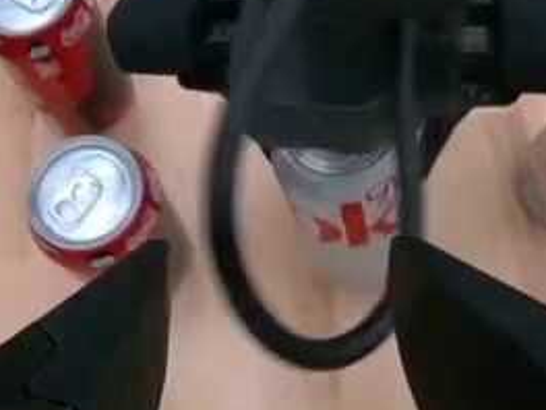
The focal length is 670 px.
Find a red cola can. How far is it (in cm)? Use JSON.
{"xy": [98, 206], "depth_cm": 30.2}
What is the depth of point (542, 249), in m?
0.395
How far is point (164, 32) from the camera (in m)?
0.254
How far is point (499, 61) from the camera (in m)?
0.229
